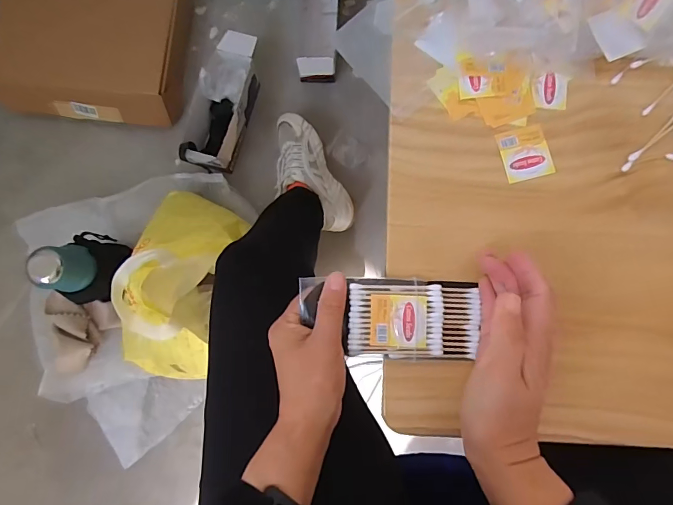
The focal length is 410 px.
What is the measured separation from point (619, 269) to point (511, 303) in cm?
15.3

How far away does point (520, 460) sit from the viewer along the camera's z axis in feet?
0.805

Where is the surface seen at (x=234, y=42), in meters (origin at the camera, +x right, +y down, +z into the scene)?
(-0.206, -0.419, 0.806)

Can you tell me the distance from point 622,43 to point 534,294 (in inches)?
9.14

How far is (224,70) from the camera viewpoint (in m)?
0.816

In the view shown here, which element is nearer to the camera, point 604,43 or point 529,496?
point 529,496

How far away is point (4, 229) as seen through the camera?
2.922 feet

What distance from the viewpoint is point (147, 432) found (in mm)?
810

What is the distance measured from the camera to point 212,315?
16.63 inches

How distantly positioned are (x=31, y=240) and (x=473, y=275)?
0.927 metres

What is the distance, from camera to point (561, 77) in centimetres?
35.2

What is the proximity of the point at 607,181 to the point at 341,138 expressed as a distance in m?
0.636

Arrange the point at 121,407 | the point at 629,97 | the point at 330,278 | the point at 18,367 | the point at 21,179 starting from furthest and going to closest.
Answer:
the point at 18,367 > the point at 21,179 > the point at 121,407 > the point at 629,97 > the point at 330,278

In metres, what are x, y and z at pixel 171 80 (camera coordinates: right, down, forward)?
(-0.351, -0.364, 0.848)

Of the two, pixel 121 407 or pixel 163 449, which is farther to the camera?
pixel 163 449

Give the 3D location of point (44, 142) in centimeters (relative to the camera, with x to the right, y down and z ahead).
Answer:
(-67.4, -25.3, 90.6)

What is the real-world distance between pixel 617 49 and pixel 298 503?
41.8cm

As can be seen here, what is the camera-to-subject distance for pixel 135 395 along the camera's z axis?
0.799 meters

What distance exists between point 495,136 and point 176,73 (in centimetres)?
75.8

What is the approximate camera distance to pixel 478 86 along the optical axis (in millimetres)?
346

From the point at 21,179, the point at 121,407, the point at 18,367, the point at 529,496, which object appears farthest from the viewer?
the point at 18,367

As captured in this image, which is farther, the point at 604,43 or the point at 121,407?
the point at 121,407

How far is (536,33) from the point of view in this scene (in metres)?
0.340
